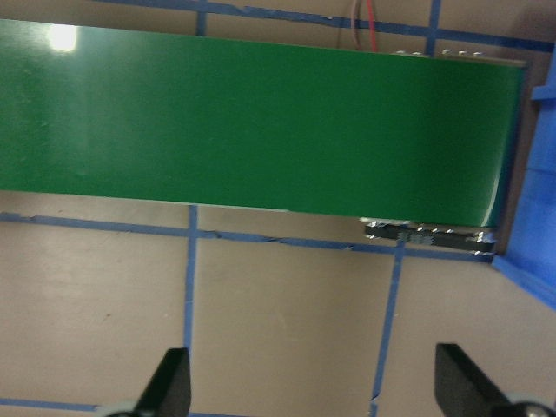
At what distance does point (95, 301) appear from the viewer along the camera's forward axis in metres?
0.470

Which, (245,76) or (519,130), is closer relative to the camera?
(245,76)

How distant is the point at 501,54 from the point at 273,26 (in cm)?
24.0

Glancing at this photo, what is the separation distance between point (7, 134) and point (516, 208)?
0.523 meters

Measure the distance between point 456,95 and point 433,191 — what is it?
88mm

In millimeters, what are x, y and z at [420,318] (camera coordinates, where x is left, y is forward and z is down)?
(-169, 485, 132)

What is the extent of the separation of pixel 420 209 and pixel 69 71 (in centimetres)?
33.9

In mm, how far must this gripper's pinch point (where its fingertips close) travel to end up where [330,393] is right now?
387

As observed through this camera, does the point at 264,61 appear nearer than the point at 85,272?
Yes

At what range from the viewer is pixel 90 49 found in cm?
34.7

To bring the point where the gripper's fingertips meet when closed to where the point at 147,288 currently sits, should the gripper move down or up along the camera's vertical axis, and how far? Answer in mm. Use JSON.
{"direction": "down", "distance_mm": 35}

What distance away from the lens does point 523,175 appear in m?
0.448

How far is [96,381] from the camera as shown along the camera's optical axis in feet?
1.615

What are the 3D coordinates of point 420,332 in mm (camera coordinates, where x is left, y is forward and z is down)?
(-169, 488, 150)

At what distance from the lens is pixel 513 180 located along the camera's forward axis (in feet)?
1.475

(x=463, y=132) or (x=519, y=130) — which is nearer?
(x=463, y=132)

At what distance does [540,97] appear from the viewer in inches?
16.28

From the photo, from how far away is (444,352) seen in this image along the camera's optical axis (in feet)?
0.449

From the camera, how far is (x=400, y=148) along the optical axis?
1.220ft

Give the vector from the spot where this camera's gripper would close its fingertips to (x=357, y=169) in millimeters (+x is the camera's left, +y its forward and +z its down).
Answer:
(-60, 213, -93)

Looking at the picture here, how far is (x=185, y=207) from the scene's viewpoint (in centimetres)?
44.9

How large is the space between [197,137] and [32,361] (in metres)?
0.356

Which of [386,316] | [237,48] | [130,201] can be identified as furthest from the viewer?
[386,316]

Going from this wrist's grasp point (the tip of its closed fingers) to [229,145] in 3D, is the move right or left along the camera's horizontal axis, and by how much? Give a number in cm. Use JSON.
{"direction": "left", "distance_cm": 5.7}

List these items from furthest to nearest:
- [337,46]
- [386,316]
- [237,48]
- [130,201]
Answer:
1. [386,316]
2. [130,201]
3. [337,46]
4. [237,48]

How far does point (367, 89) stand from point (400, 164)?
7.4cm

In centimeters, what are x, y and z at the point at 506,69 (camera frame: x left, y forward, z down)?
(-20.0, 35.5, -12.3)
